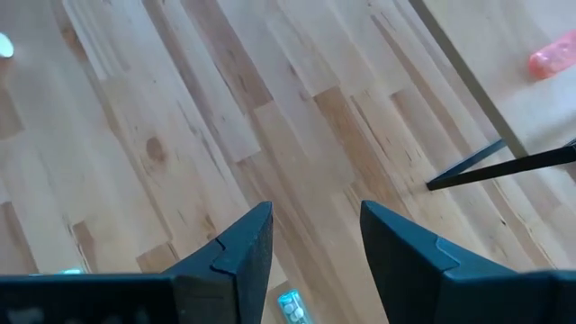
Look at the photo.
Input: From the tips of the fingers, how far is it to the pink bottle?
Output: Roughly 9.6 inches
Input: What forward distance along the approach axis separates the fingertips from the white cap at pixel (6, 48)?
Output: Roughly 10.5 inches
Input: which direction should the robot hand go, and how much, to face the white cap at pixel (6, 48) straight on
Output: Left 13.6 inches, up 2.4 inches
